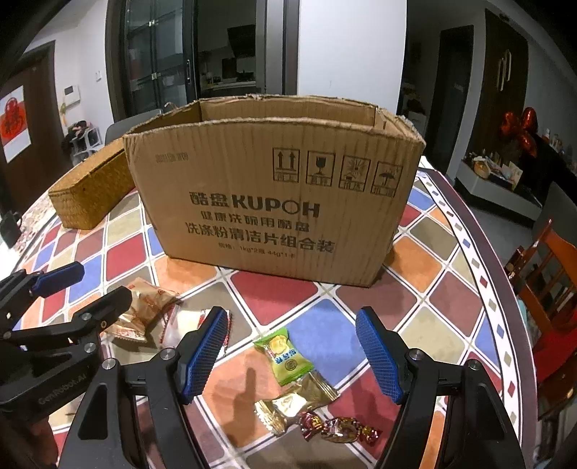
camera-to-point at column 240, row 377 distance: 150 mm
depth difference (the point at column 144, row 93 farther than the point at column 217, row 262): 932 mm
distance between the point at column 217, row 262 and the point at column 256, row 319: 75 mm
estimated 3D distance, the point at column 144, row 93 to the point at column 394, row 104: 1822 mm
